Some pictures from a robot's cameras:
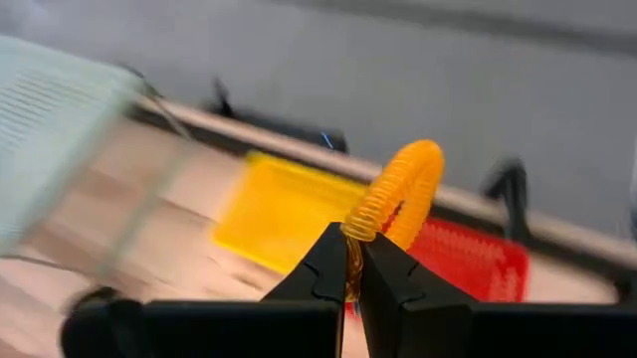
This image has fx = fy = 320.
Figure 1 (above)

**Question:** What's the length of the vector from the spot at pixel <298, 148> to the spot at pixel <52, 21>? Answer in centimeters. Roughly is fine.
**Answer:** 268

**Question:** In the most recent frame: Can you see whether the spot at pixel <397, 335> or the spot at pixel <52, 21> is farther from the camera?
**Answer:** spot at pixel <52, 21>

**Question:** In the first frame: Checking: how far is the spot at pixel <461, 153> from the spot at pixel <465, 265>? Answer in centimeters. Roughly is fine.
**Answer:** 102

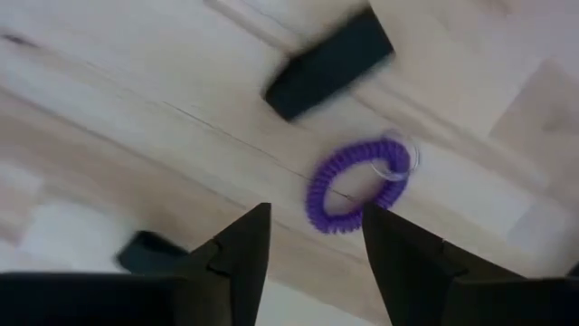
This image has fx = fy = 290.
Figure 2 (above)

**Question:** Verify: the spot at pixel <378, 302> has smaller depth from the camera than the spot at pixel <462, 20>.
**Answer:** no

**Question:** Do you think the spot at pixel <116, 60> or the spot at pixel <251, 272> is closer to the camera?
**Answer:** spot at pixel <251, 272>

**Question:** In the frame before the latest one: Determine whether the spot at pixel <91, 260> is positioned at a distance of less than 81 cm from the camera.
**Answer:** yes

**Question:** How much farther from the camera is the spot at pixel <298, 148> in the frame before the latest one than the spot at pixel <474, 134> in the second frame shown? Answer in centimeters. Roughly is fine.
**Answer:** 29

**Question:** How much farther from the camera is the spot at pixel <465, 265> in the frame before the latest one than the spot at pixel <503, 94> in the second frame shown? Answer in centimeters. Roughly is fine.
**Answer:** 21

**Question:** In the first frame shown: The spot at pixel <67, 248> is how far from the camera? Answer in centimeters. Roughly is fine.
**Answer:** 43

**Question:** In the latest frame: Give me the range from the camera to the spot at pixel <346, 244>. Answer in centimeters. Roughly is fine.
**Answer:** 16

